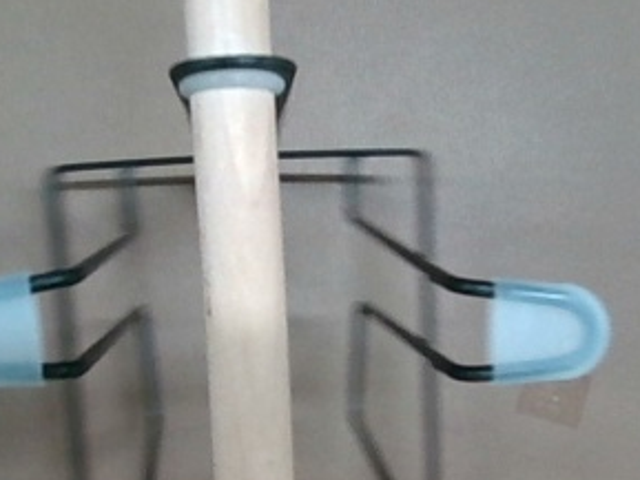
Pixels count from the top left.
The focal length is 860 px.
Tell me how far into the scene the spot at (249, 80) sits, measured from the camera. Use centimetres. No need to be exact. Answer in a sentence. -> The estimated depth of the spot at (249, 80) from the camera is 13 cm.
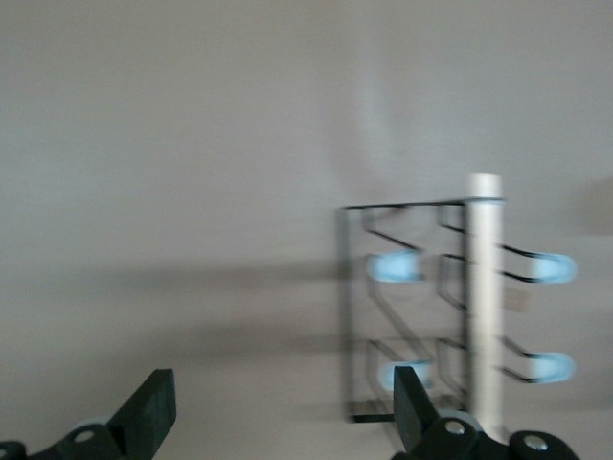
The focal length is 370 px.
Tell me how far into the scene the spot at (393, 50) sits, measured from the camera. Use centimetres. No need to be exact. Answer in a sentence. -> The estimated depth of the spot at (393, 50) from the camera is 38 cm.
